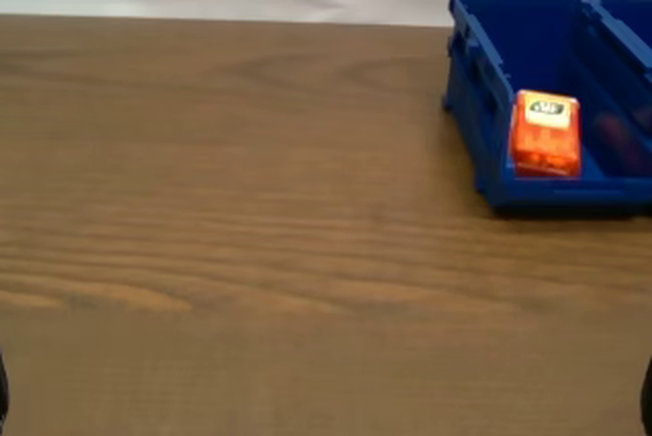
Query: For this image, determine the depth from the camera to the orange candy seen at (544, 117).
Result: 395 millimetres
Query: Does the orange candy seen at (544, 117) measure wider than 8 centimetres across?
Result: no
